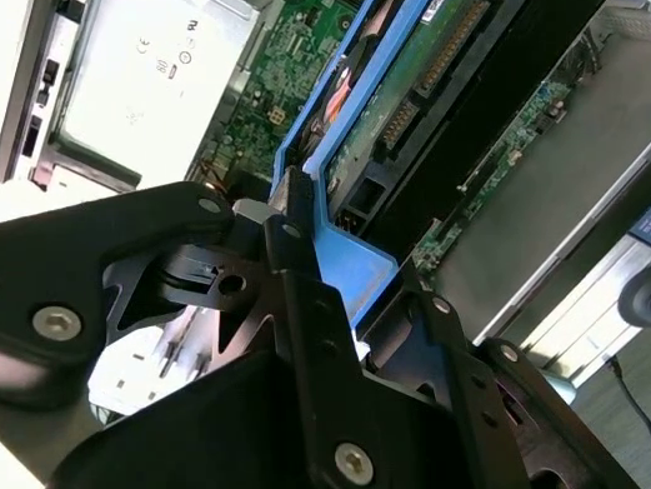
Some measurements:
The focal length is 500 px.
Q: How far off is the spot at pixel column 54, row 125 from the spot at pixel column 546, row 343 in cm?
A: Approximately 54.3 centimeters.
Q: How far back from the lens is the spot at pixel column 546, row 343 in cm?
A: I'd estimate 58.0 centimeters.
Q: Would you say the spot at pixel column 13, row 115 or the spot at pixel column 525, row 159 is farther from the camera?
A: The spot at pixel column 525, row 159 is more distant.
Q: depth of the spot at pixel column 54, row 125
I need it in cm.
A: Roughly 27.7 centimeters.
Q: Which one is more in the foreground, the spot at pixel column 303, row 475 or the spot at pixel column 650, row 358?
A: The spot at pixel column 303, row 475, I think.
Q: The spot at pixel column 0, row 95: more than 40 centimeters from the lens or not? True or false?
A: false
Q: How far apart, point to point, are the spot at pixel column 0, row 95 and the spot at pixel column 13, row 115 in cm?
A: Close to 1.2 centimeters.
